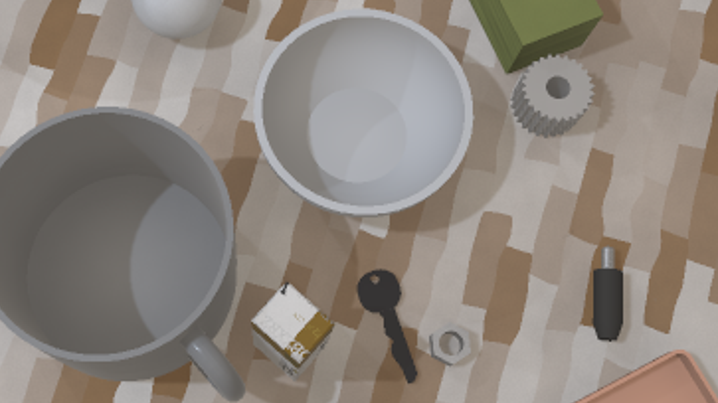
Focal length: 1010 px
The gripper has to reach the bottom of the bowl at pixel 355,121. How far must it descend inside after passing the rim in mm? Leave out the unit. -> 33
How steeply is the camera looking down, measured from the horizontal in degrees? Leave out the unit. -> 73
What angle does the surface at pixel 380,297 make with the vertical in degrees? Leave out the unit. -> 90
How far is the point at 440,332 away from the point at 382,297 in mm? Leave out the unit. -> 30
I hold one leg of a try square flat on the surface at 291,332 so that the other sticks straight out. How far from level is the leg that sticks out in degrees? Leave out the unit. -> 90
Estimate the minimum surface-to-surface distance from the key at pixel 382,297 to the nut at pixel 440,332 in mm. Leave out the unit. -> 8
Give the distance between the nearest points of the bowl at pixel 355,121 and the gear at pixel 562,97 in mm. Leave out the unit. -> 29
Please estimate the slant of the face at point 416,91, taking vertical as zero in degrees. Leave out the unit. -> 45
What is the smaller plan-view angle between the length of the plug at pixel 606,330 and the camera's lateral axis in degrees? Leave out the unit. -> 86
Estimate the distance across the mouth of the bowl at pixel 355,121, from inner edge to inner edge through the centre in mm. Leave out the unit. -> 88
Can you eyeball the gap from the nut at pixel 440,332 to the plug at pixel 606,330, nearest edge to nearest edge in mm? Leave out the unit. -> 56
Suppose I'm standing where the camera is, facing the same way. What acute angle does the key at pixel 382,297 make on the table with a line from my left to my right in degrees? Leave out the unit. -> 71
